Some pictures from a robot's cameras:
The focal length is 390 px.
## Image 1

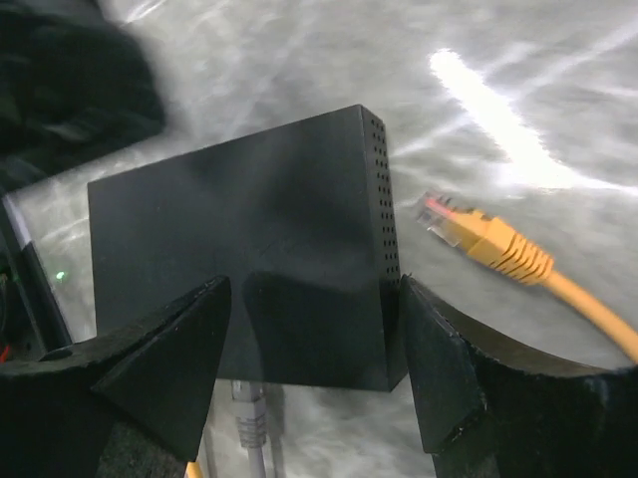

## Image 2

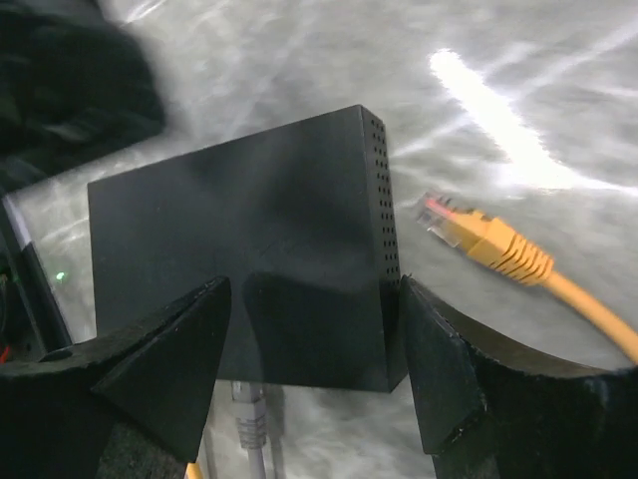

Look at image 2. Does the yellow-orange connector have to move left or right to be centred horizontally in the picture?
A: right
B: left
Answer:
B
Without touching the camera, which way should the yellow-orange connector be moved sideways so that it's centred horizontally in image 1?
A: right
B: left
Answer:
B
